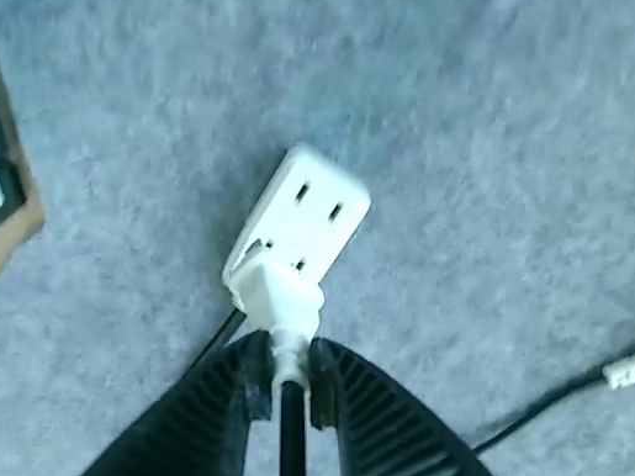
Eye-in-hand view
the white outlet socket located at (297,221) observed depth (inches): 6.8
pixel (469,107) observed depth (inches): 7.2
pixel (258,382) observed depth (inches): 4.4
